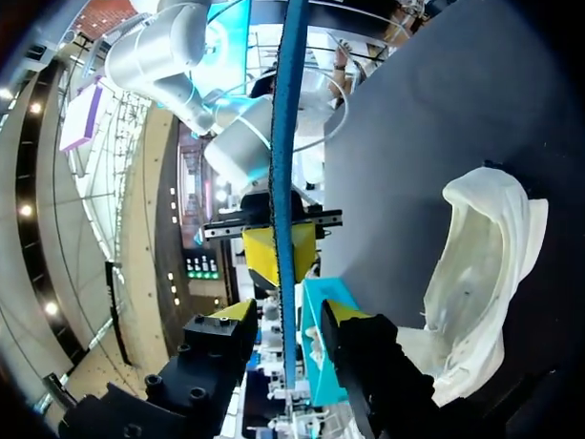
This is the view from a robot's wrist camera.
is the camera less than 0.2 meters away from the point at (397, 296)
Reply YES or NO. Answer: NO
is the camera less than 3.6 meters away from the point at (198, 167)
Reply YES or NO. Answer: NO
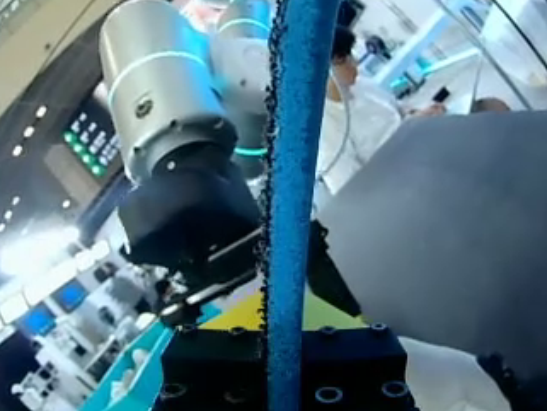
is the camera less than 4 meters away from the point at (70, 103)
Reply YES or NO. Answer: NO
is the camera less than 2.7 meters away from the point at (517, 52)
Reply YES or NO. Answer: YES
